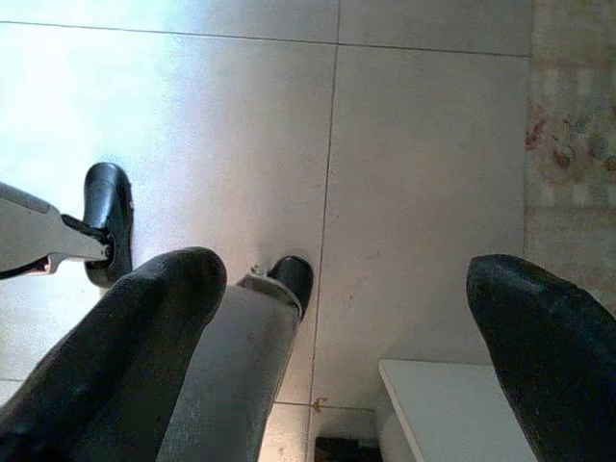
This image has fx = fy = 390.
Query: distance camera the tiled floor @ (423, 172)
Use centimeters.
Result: 59.2 centimeters from the camera.
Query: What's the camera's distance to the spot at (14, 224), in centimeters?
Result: The camera is 33.8 centimeters from the spot at (14, 224).
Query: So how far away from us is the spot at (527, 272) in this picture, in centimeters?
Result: About 8.1 centimeters.
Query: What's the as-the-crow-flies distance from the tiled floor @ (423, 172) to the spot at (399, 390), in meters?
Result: Close to 0.312 meters.
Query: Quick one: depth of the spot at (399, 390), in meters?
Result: The camera is 0.504 meters from the spot at (399, 390).
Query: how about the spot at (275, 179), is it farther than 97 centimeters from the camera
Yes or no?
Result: No.
